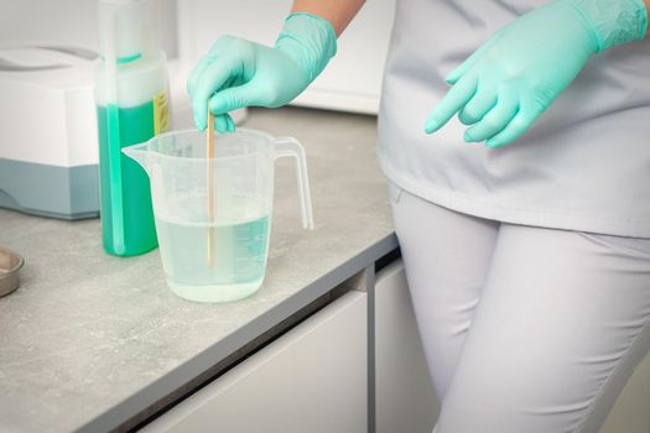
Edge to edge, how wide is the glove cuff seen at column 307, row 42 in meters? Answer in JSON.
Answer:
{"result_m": 0.07}
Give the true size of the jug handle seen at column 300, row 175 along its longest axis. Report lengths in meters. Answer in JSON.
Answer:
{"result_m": 0.10}
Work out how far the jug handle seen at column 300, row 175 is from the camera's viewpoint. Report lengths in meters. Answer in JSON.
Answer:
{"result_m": 1.58}
